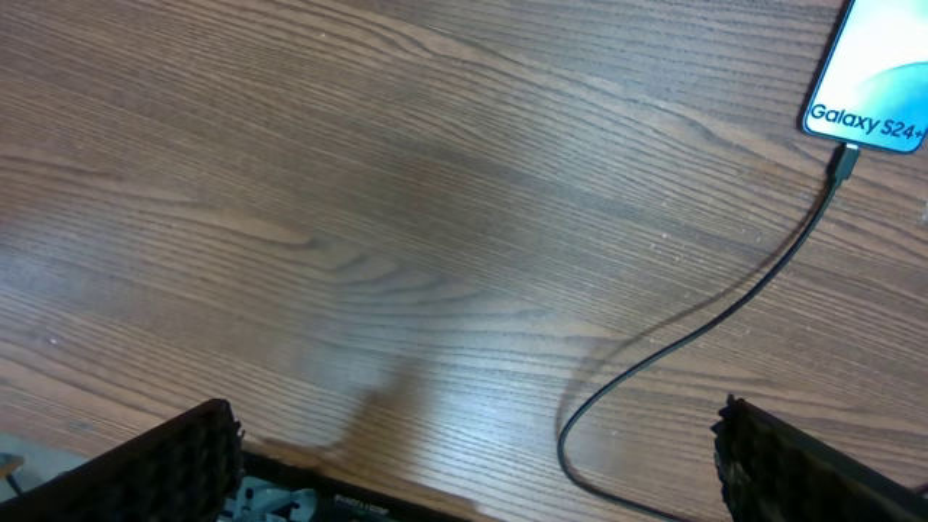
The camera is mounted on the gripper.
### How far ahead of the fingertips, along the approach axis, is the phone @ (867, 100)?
The phone @ (867, 100) is 24.0 cm ahead.

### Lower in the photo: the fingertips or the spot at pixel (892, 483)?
The spot at pixel (892, 483) is lower in the photo.

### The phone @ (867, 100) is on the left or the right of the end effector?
Hmm, right.

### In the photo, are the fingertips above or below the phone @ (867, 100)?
The fingertips appear below the phone @ (867, 100) in the photo.

